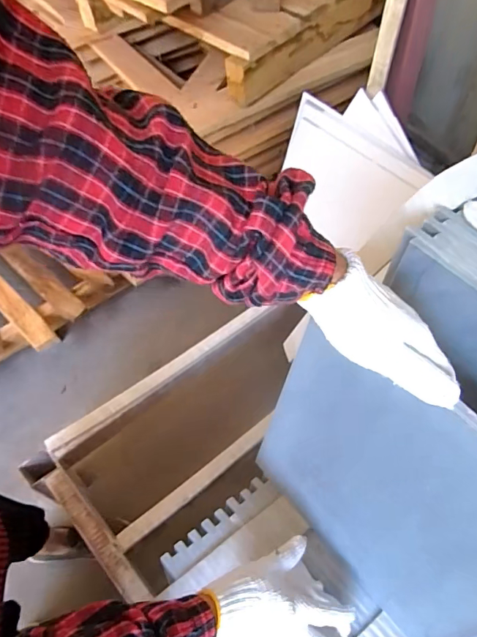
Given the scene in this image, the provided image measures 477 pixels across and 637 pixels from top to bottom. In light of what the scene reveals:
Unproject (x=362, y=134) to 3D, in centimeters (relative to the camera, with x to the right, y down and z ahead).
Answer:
(27.1, -37.4, 96.7)

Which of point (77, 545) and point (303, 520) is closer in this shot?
point (303, 520)

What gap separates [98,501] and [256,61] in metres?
1.012

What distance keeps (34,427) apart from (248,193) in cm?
107.2

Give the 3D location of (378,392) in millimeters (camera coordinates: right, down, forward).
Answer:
(123, 67, 358)

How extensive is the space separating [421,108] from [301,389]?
4.310ft

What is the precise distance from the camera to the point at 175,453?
1.089 meters

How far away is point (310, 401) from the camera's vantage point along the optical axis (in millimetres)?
430

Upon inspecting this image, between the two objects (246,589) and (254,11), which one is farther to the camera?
(254,11)

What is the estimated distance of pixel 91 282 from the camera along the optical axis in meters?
1.316

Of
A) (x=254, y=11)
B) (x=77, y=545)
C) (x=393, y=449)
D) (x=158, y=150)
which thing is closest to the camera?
(x=158, y=150)

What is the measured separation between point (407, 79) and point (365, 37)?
0.989 ft

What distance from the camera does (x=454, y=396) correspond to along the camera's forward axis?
0.291 meters

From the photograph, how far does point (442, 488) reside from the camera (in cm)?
33.4

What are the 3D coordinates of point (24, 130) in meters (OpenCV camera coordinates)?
(-0.093, -0.080, 0.227)

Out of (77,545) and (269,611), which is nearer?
(269,611)

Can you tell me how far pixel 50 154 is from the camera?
0.224 metres

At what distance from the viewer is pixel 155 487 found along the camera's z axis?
3.407 feet

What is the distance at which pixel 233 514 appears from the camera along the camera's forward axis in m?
0.544

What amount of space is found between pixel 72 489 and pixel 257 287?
806 millimetres

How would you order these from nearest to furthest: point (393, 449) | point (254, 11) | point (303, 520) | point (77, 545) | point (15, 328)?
point (393, 449), point (303, 520), point (77, 545), point (254, 11), point (15, 328)

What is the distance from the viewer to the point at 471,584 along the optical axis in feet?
1.086

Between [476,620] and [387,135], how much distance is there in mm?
881
